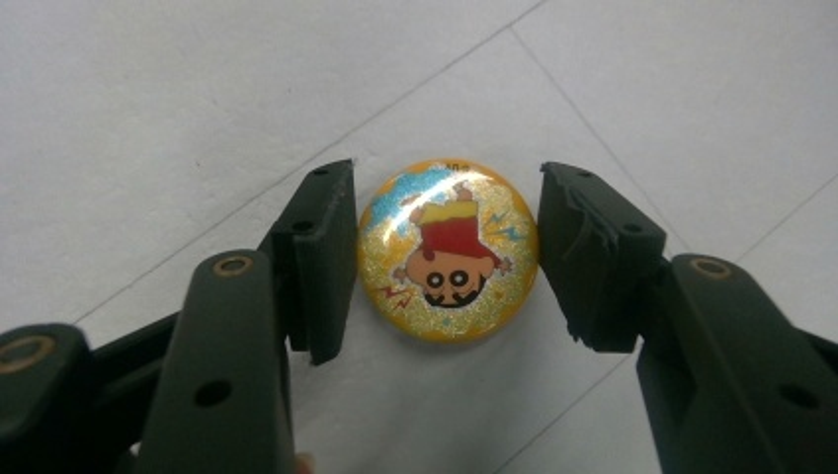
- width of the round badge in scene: 4.0 cm
